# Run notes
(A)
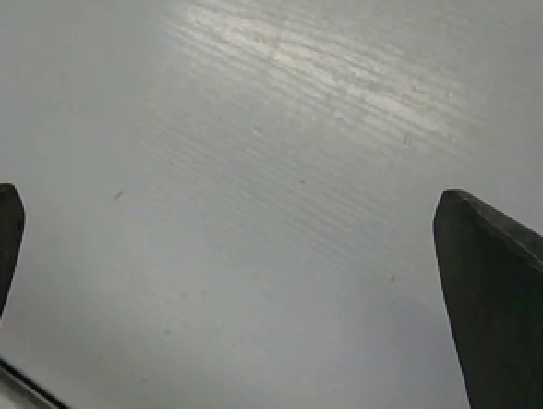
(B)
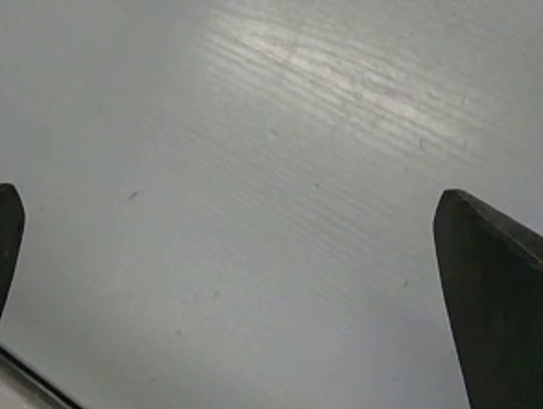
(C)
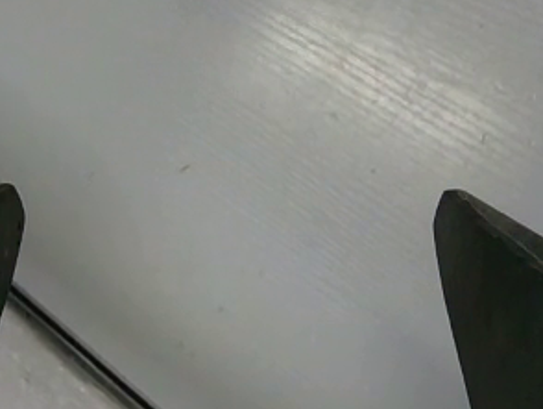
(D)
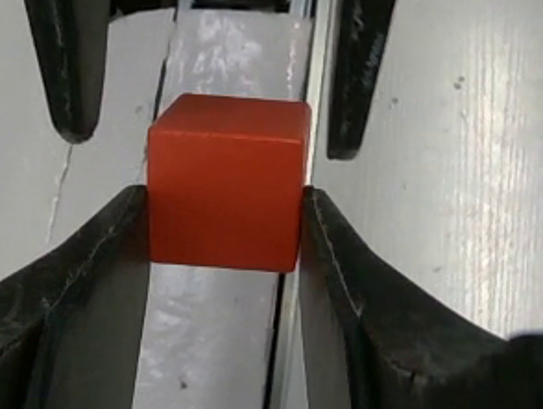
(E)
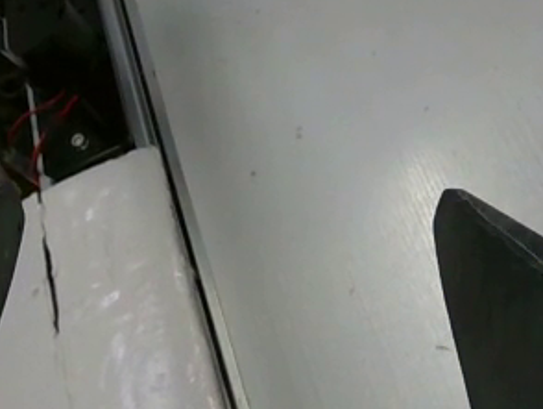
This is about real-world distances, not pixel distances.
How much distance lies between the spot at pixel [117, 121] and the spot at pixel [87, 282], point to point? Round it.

5 in

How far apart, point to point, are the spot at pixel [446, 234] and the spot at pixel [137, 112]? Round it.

16 in

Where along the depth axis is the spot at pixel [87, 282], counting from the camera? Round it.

19 in

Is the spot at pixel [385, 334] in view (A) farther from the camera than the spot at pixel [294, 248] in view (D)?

yes

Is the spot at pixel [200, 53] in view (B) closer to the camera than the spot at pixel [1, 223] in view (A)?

no

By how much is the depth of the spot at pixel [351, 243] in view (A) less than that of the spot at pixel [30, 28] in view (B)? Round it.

3 in

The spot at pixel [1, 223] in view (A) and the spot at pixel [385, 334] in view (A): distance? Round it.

9 in

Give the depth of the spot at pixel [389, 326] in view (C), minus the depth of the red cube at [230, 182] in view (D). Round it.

8 in

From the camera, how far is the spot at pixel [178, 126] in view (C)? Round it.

15 in

